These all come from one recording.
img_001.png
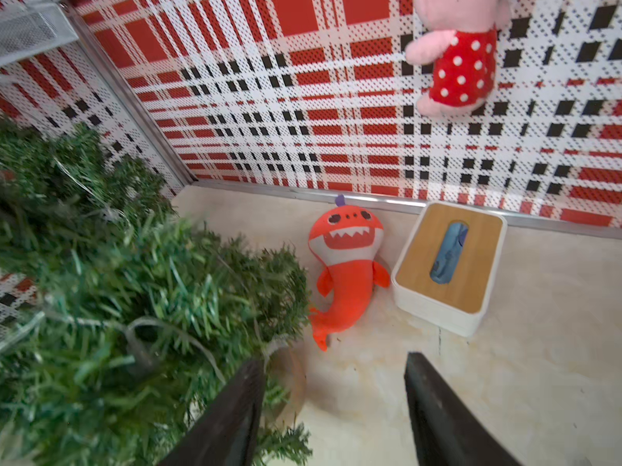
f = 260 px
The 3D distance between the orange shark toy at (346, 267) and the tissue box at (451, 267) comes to 152 mm.
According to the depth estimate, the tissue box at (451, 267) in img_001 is 363 mm from the camera.
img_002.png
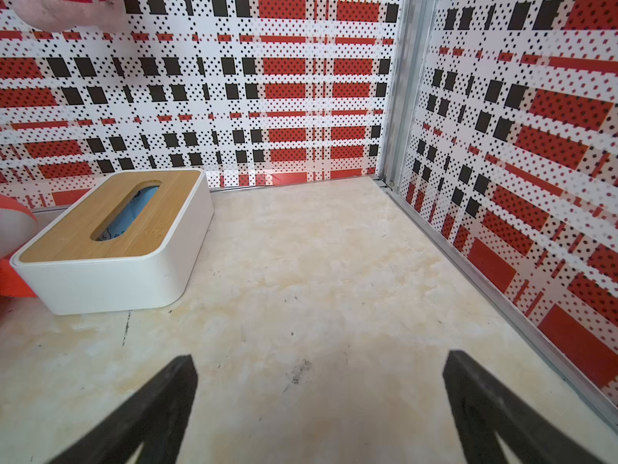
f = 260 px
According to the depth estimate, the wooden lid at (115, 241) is 247 mm from the camera.
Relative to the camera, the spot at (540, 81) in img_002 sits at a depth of 254 mm.
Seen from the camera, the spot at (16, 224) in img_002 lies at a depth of 279 mm.
